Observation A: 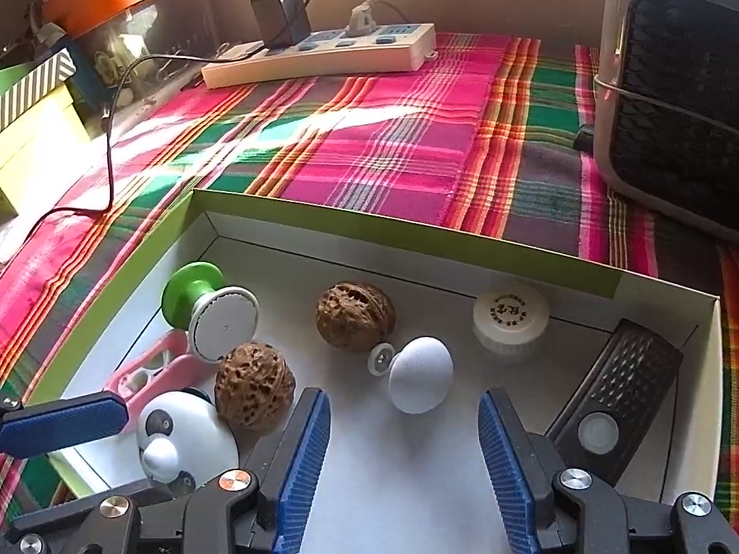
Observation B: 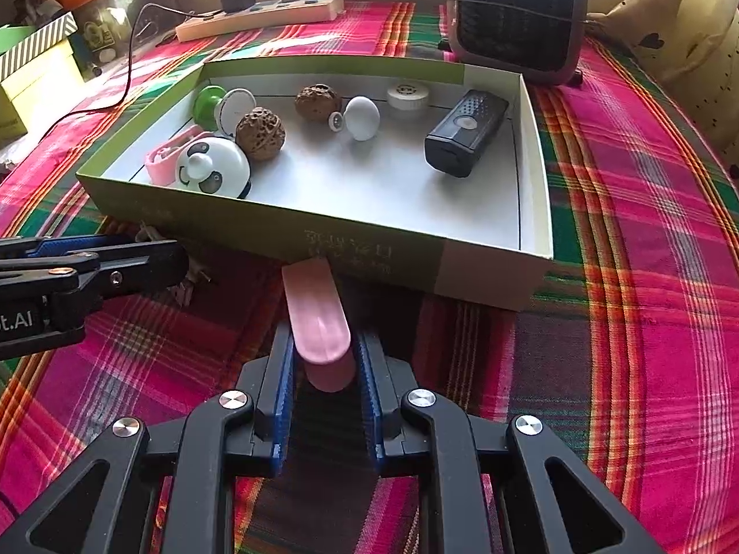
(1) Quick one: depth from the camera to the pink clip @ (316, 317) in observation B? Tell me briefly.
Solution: Maybe 11.3 centimeters.
